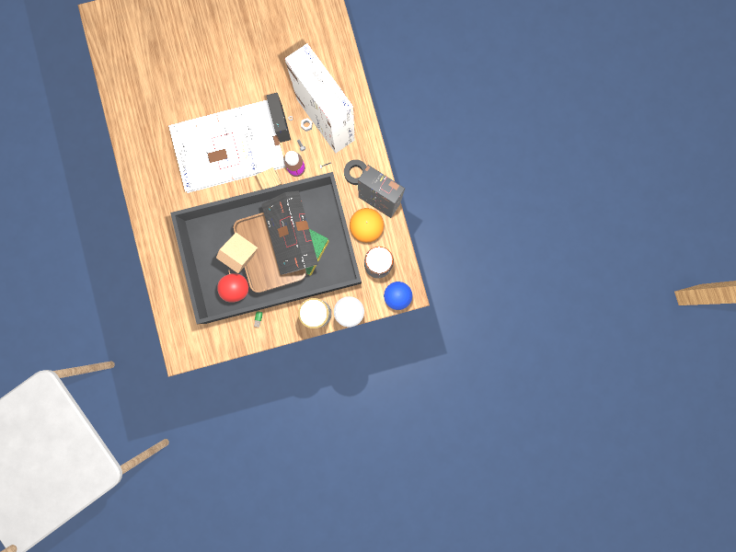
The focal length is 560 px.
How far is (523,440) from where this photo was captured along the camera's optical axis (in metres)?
2.224

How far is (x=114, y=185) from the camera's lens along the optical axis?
7.508 feet

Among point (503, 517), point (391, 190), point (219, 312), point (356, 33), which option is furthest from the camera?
point (356, 33)

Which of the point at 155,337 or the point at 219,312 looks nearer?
the point at 219,312

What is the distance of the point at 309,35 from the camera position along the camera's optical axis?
137.5 cm

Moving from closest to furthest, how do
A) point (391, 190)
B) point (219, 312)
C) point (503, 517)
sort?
1. point (391, 190)
2. point (219, 312)
3. point (503, 517)

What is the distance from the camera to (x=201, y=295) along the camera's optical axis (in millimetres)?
1313

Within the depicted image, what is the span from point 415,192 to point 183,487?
1.498 m

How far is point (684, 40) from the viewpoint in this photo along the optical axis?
92.72 inches

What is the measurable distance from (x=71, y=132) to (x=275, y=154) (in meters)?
1.426

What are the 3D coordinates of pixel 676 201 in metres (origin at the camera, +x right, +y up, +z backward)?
(1.275, 0.310, -2.302)

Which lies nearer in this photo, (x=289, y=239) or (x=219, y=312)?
(x=289, y=239)

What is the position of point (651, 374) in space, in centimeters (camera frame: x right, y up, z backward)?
(114.4, -39.9, -224.7)

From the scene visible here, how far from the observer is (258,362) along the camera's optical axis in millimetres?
2239

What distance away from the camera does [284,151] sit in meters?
1.352

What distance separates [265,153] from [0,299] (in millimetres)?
1586

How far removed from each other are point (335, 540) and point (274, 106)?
1.695 m

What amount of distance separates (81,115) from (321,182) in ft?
5.046

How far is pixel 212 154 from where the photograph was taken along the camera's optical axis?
1335 millimetres

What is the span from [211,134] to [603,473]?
193.9 centimetres

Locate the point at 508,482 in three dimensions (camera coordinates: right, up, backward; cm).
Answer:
(55.6, -81.9, -221.1)

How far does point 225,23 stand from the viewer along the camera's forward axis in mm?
1376

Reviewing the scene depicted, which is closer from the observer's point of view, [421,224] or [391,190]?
[391,190]
